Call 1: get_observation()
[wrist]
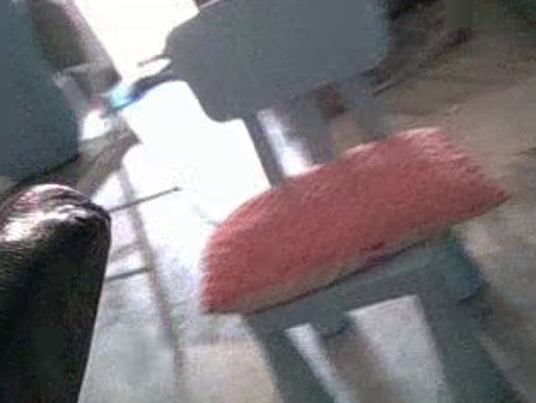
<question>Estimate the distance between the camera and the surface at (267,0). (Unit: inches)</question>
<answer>~40.3 in</answer>
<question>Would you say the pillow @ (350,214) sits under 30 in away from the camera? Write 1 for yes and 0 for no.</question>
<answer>0</answer>
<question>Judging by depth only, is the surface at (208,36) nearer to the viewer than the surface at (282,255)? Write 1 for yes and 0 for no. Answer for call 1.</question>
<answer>0</answer>
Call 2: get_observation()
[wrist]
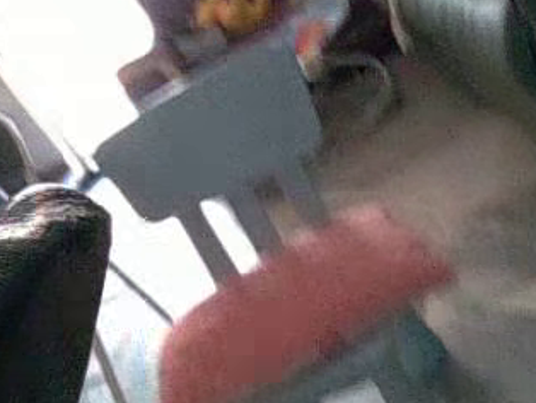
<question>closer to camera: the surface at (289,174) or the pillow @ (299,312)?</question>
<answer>the pillow @ (299,312)</answer>
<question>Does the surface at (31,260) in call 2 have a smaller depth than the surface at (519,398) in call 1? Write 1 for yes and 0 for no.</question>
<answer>1</answer>
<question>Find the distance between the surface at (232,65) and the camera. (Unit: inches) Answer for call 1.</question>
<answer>~42.2 in</answer>
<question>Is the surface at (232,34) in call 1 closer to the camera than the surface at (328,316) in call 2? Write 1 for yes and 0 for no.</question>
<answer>0</answer>
